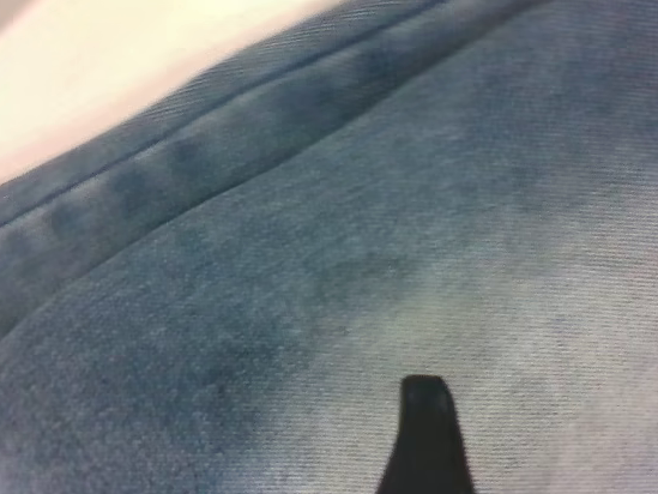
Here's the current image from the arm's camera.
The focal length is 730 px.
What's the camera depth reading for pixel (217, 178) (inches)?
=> 7.7 inches
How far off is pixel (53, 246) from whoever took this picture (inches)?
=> 7.9 inches
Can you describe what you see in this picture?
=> I see a close-up of faded blue denim with a seam near its edge, a bright pale area in the top left corner, and the dark tip of what looks like my gripper at the bottom.
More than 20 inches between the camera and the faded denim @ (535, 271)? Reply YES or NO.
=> NO
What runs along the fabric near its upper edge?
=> A stitched seam
